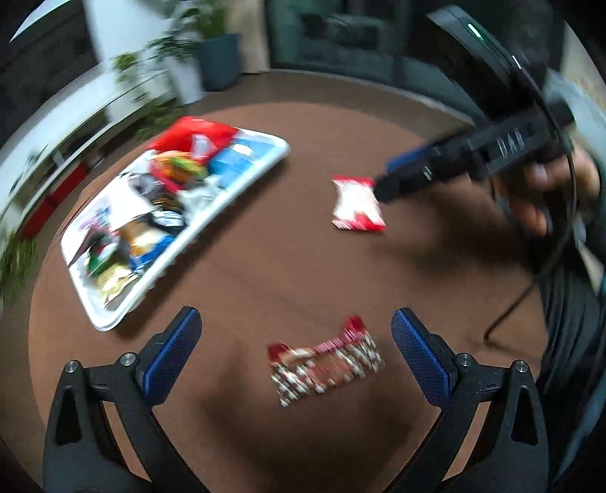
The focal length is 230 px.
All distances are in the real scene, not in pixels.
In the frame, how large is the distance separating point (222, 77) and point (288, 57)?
0.97 metres

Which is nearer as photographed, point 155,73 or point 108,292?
point 108,292

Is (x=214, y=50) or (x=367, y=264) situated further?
(x=214, y=50)

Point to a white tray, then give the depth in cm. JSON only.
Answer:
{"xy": [181, 246], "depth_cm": 19.0}

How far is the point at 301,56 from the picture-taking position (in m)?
2.12

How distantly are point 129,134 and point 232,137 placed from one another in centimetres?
202.0

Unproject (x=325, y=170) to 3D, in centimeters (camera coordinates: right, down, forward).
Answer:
(3.8, -9.1, 28.0)

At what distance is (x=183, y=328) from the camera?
9.1cm

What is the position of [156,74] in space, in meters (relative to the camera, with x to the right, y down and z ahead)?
(-1.133, -1.380, 1.268)

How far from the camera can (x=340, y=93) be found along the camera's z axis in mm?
1729

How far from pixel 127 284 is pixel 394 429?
251mm

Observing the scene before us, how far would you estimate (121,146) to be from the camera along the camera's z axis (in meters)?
1.40

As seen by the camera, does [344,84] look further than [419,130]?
Yes

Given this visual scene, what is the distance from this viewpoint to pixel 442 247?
0.677 feet

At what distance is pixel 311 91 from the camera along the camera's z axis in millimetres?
1740

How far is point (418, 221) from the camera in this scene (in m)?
0.23

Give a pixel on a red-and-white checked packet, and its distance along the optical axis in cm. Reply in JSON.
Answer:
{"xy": [325, 365], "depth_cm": 14.9}

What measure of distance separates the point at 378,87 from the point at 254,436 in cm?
267.1

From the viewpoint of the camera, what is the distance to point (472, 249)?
0.20 meters
